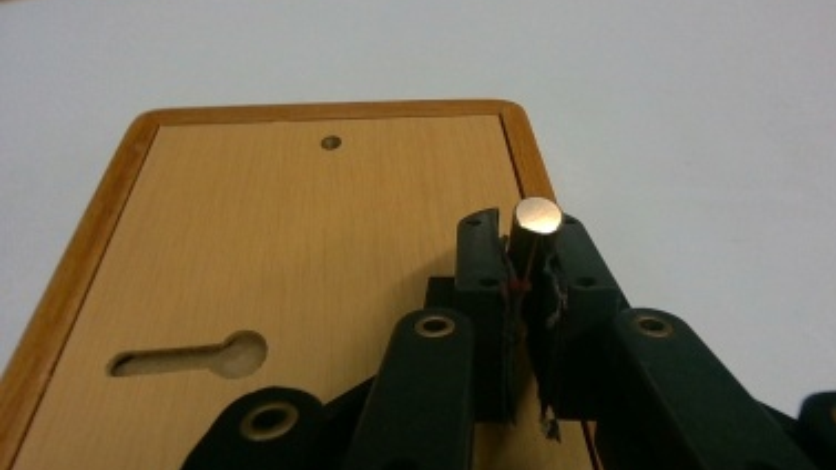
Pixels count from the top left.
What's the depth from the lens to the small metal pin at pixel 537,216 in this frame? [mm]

approximately 79 mm

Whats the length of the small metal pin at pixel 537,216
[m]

approximately 0.012 m

